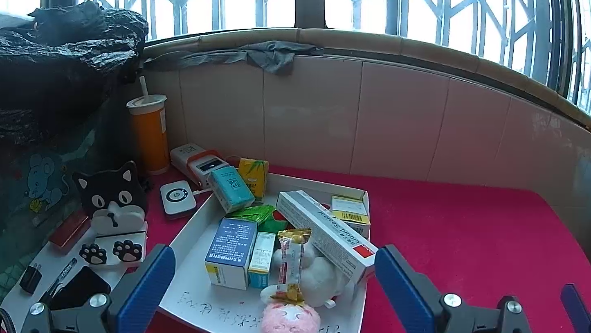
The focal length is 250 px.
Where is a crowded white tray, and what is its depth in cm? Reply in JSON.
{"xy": [226, 313], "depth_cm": 26.3}
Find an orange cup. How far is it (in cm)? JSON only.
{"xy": [149, 115], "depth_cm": 44.7}
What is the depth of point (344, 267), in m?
0.257
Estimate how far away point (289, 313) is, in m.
0.215
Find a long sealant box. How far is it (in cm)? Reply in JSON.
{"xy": [339, 243], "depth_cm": 26.2}
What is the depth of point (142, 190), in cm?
35.5
